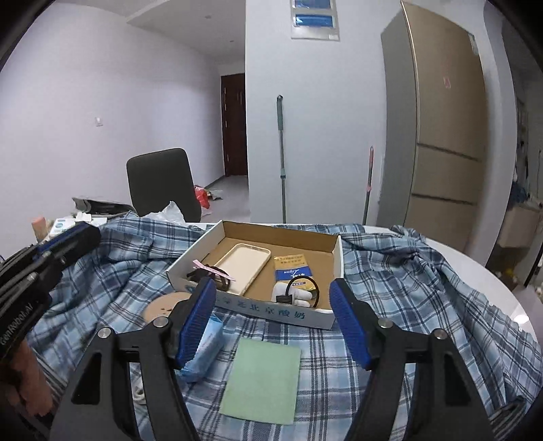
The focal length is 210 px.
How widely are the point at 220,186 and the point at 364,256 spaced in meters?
3.50

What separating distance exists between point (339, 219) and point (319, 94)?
0.88 m

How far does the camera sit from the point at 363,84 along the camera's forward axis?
3.341 feet

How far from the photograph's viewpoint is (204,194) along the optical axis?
2.49 m

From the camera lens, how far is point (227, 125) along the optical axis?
373.2 centimetres

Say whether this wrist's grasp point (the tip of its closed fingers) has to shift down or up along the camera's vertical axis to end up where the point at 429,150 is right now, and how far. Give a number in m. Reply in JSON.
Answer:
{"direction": "up", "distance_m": 0.392}

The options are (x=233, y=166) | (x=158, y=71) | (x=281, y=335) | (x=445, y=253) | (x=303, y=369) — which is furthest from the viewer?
(x=233, y=166)

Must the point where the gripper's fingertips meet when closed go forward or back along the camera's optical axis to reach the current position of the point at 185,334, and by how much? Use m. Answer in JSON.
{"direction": "back", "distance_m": 0.060}

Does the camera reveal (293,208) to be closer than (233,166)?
Yes

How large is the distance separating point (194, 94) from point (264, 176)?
2.37 metres

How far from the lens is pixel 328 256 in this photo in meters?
0.37

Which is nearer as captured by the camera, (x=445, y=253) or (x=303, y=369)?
(x=303, y=369)

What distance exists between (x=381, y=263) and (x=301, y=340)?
0.725 feet

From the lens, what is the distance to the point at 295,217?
1.49 meters

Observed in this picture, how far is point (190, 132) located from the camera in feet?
8.91

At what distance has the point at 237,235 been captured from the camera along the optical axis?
42.3 cm

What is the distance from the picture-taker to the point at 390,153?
42.79 inches

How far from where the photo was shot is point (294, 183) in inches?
54.79

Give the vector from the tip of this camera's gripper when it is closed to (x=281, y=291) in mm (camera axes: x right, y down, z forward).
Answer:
(12, 42, 115)

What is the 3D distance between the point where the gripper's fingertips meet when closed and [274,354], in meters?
0.12

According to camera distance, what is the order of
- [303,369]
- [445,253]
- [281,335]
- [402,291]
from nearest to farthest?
[303,369], [281,335], [402,291], [445,253]

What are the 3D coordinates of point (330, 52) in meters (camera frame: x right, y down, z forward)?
(0.391, -1.132, 0.958)

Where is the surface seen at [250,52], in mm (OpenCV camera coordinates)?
(-136, -1175, 1036)

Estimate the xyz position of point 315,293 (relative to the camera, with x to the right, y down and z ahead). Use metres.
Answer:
(0.063, 0.094, 0.276)

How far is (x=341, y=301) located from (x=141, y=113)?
242.6 centimetres

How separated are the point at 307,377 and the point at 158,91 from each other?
108.57 inches
